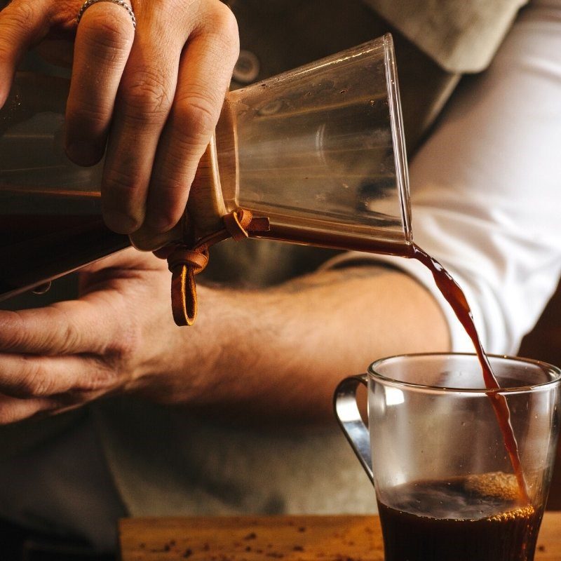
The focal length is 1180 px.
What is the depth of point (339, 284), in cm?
78.3
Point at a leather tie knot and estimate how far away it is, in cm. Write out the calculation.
Pixel: (200, 260)
Endpoints: (172, 309), (246, 210)
Size in pixels = sqrt((246 - 172)^2 + (309 - 210)^2) = 124 px
Physical size: about 5.0 cm
Distance = focal length * physical size / size in pixels = 1180 * 5.0 / 124 = 47.6 cm
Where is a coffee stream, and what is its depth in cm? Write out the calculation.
Pixel: (486, 366)
Endpoints: (414, 244), (528, 503)
Size in pixels = sqrt((528 - 414)^2 + (503 - 244)^2) = 283 px
Physical size: about 13.0 cm
Distance = focal length * physical size / size in pixels = 1180 * 13.0 / 283 = 54.2 cm
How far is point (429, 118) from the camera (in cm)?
82.2
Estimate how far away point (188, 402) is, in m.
0.69
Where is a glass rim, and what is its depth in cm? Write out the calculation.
Pixel: (398, 132)
Endpoints: (388, 33), (409, 241)
Size in pixels = sqrt((409 - 388)^2 + (241 - 33)^2) = 209 px
Physical size: about 8.6 cm
Distance = focal length * physical size / size in pixels = 1180 * 8.6 / 209 = 48.6 cm
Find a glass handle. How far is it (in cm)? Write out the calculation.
Pixel: (354, 420)
Endpoints: (344, 379), (372, 483)
Size in pixels = sqrt((372 - 344)^2 + (483 - 379)^2) = 108 px
Physical size: about 5.4 cm
Distance = focal length * physical size / size in pixels = 1180 * 5.4 / 108 = 59.0 cm
